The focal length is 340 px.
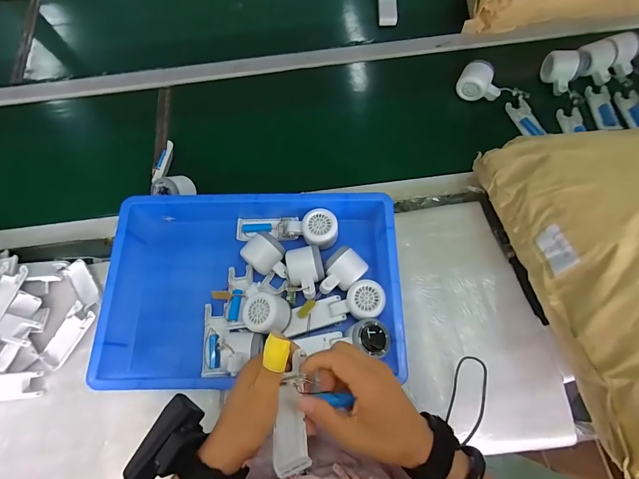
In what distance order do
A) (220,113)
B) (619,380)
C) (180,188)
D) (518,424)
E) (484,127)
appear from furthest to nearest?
(220,113)
(484,127)
(180,188)
(518,424)
(619,380)

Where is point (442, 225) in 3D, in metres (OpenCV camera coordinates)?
(0.213, -0.025, 0.594)

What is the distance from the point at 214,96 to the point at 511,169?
2.099ft

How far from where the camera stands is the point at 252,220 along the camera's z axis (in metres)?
0.603

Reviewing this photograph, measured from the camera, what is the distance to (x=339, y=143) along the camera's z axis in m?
0.851

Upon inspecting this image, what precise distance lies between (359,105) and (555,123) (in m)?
0.406

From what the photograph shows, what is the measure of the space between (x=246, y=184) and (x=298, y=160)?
0.146m

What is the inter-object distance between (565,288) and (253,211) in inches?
18.43

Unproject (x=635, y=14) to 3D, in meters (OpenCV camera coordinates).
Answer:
(0.673, -0.479, 0.730)

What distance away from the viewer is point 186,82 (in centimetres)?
76.1

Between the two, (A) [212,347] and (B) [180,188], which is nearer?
(A) [212,347]

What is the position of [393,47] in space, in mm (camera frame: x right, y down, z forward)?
(165, -426, 761)

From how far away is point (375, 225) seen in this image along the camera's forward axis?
0.594m

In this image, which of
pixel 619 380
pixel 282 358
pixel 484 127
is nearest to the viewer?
pixel 282 358

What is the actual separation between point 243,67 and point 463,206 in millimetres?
574

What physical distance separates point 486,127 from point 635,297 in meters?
0.444

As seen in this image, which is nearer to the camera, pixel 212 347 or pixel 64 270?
pixel 212 347

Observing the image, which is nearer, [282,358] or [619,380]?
[282,358]

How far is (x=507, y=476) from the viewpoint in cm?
112.1

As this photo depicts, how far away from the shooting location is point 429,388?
510 mm

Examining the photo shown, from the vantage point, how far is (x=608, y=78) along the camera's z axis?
0.677 m

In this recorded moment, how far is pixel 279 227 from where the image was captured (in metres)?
0.580

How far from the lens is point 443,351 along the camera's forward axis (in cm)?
52.7
